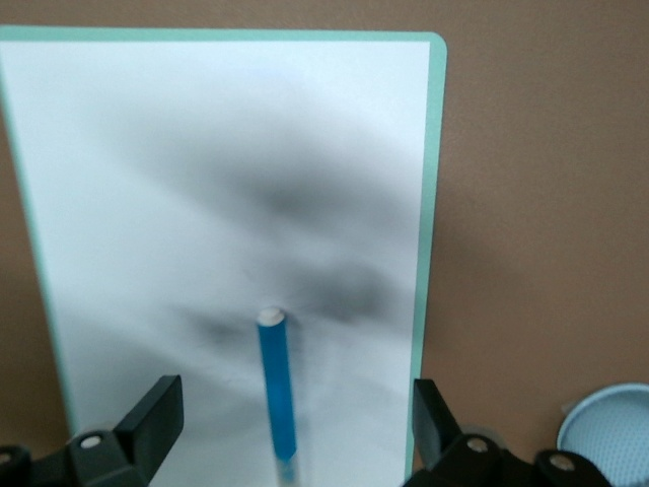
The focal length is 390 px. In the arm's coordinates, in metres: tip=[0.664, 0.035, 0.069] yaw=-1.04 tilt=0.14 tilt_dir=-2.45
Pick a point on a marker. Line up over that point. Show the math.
Marker: at (271, 322)
Where the gripper would land: (304, 317)
Error right in the image ≈ -0.019 m
Error up in the image ≈ 0.002 m
Image right, in the arm's axes = (cos(yaw), sin(yaw)) = (cos(-1.04), sin(-1.04)) = (0.506, -0.862)
Image up, in the arm's axes = (-sin(yaw), cos(yaw)) = (0.862, 0.506)
Move = error right · image right + error up · image up = -0.019 · (0.506, -0.862) + 0.002 · (0.862, 0.506) = (-0.008, 0.017) m
Goal = tip + move = (0.664, 0.035) + (-0.008, 0.017) = (0.656, 0.052) m
Length of the move = √((-0.008)² + 0.017²) = 0.019 m
Lined up before the move (within 0.02 m)? 0.019 < 0.02, so yes
